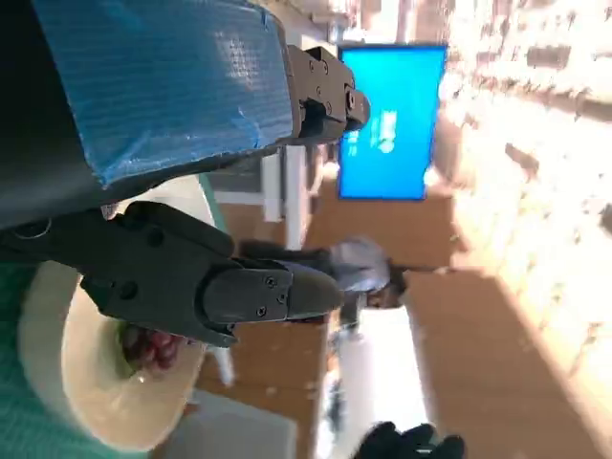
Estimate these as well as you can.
Would the blue wall screen at pixel column 387, row 119 be more than 70 centimetres from the camera in this shot? Yes.
Would the point at column 149, row 441 be more than 37 centimetres from the camera in this shot? No.
Would the point at column 165, row 428 be more than 50 centimetres from the camera in this shot? No.
Would the point at column 387, row 113 be more than 48 centimetres from the camera in this shot? Yes.
Would the point at column 58, row 323 be more than 40 centimetres from the camera in this shot? No.
Would the point at column 394, row 104 be more than 60 centimetres from the camera in this shot? Yes.
How far does the point at column 400, row 145 lie from the point of view of this shot, in cm? Roughly is fine. 117 centimetres.
So how far away from us is the point at column 196, row 195 in this picture, in cm? Roughly is fine. Approximately 38 centimetres.
